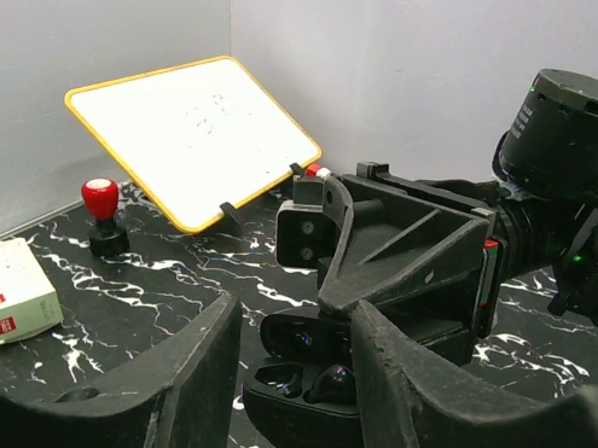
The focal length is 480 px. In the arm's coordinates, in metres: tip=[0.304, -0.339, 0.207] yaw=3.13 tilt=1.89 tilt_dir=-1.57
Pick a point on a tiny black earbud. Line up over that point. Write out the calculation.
Tiny black earbud: pixel (334, 387)
Spot straight below the gripper: (289, 369)
Gap right in the picture ≈ 0.015 m
Gap up in the picture ≈ -0.010 m
Picture right, in the arm's axes = (cos(yaw), sin(yaw)) = (cos(3.13), sin(3.13)) = (-1.000, 0.012)
Picture up, in the arm's axes = (-sin(yaw), cos(yaw)) = (-0.012, -1.000)
Move = gap right × picture right + gap up × picture up = 0.015 × (-1.000, 0.012) + (-0.010) × (-0.012, -1.000) = (-0.015, 0.010) m
Goal = tip + move = (0.304, -0.339) + (-0.015, 0.010) = (0.289, -0.329) m
Distance to move = √((-0.015)² + 0.010²) = 0.018 m
Already lined up (within 0.02 m)? 0.018 < 0.02, so yes
